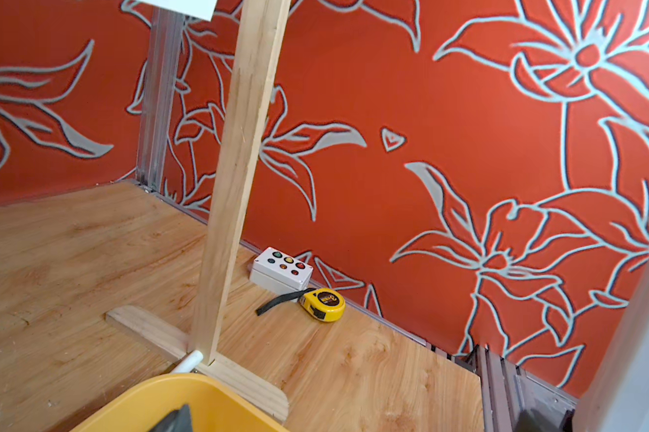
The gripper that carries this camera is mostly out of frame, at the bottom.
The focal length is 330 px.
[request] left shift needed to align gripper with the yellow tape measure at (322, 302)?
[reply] Yes.
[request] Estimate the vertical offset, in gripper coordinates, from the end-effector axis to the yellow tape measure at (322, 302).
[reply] Down by 21.5 cm.
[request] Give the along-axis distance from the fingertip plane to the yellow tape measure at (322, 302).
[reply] Approximately 34.0 cm.
